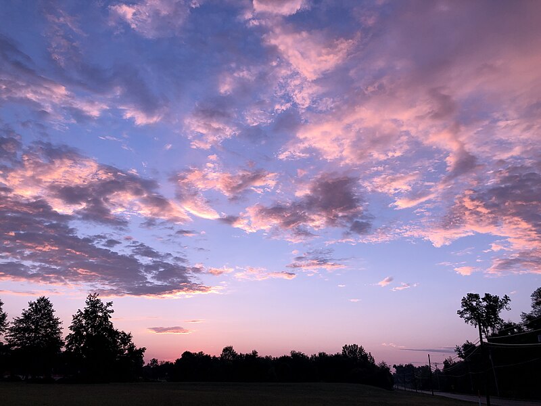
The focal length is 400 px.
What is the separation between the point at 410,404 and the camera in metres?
59.0

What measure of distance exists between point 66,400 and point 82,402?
3.04 meters

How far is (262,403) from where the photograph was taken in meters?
48.9

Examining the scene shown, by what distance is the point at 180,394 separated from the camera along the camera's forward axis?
207ft

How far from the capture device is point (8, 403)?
36.1 m

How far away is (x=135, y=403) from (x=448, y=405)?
45.4 metres

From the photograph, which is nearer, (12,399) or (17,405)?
(17,405)

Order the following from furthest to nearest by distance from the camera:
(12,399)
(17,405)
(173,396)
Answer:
(173,396) → (12,399) → (17,405)

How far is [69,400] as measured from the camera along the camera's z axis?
43.9 meters

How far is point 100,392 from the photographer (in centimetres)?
6322

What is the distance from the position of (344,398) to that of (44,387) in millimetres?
56800

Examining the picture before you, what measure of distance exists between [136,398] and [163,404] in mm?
9957

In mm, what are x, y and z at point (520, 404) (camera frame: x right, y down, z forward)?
(40458, 32684, 64625)

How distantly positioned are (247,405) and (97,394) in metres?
25.9

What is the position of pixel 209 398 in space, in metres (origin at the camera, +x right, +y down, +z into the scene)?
(-8.05, 26.04, 53.09)

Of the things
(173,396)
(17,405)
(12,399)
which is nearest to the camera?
(17,405)

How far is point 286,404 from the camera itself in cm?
4844

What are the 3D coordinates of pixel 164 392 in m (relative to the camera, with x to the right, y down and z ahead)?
(-17.65, 31.52, 66.56)

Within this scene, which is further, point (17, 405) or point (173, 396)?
point (173, 396)

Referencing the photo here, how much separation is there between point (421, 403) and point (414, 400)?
872 cm

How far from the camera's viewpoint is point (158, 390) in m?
73.4

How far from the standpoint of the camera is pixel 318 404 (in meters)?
51.6
